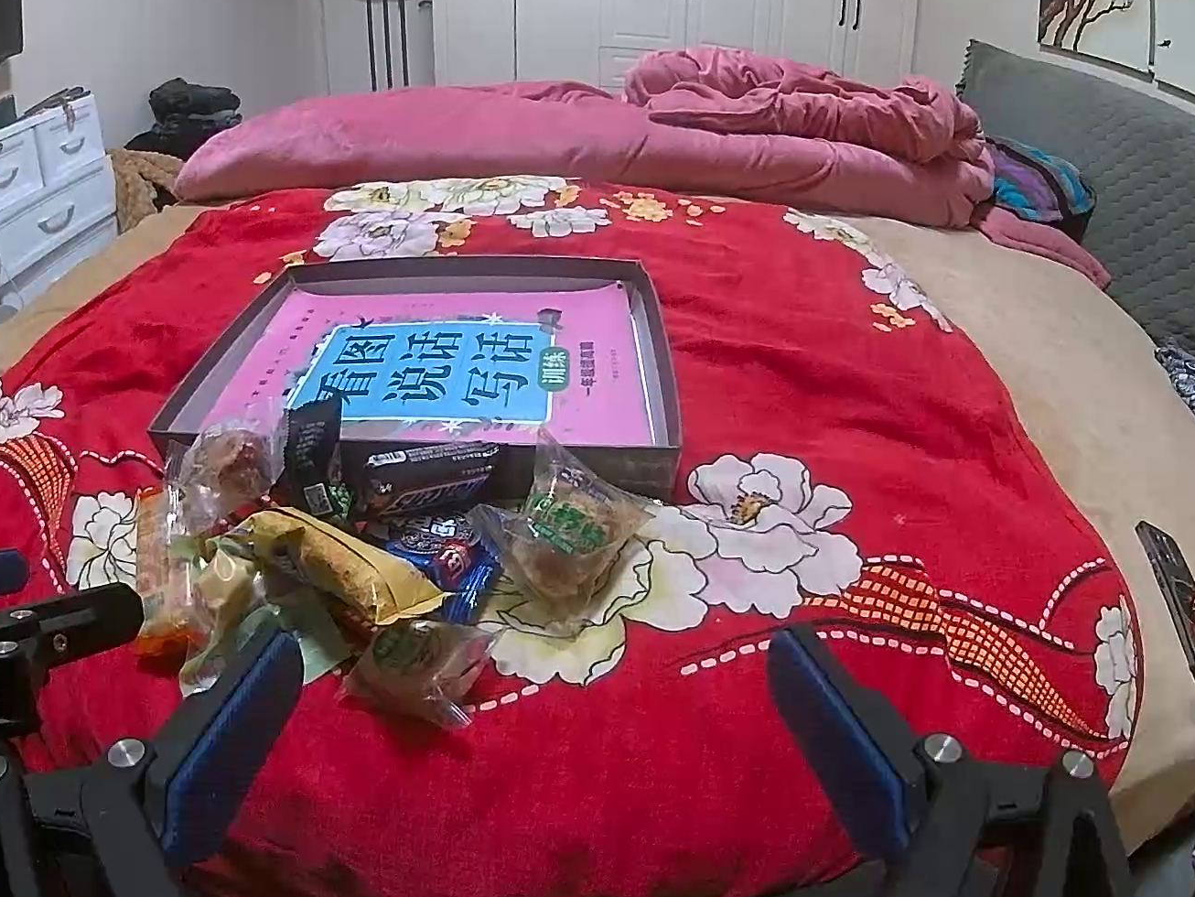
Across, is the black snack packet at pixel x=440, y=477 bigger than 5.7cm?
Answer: No.
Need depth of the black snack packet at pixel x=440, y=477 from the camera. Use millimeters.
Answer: Approximately 241mm.
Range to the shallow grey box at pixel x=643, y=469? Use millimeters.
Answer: Approximately 269mm.
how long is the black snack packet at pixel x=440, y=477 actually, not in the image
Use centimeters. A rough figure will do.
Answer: Approximately 6cm.
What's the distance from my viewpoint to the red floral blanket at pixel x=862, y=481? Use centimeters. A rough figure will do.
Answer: Approximately 27cm.
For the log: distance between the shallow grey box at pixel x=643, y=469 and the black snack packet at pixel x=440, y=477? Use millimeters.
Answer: Approximately 97mm.
